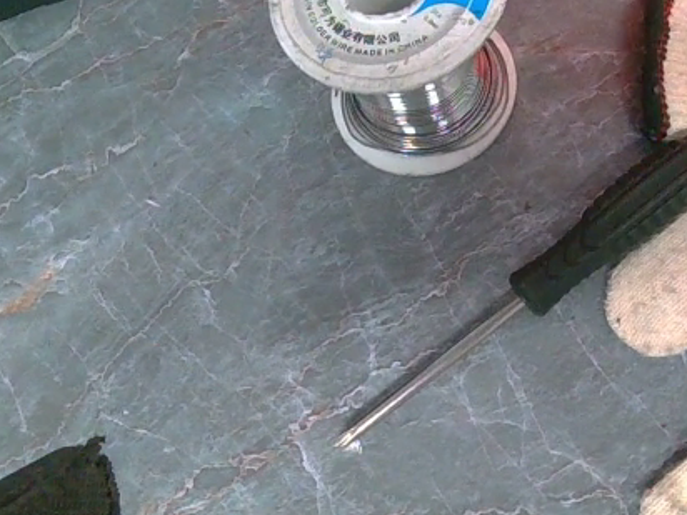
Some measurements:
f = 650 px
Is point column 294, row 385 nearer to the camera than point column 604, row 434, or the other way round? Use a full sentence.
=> Point column 604, row 434 and point column 294, row 385 differ in depth, and the closer of them is point column 604, row 434.
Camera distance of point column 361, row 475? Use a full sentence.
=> The image puts point column 361, row 475 at a depth of 199 millimeters.
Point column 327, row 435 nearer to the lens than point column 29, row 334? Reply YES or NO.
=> YES
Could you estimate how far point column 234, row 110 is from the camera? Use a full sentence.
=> As far as I can tell, point column 234, row 110 is 243 millimeters from the camera.
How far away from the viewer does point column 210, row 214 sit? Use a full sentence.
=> Along the camera's viewing axis, point column 210, row 214 is 235 millimeters out.
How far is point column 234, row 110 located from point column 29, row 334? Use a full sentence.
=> The vector from point column 234, row 110 to point column 29, row 334 has a length of 110 millimeters.
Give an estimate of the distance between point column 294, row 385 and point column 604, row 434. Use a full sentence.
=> In the real scene, point column 294, row 385 and point column 604, row 434 are separated by 96 millimeters, point to point.
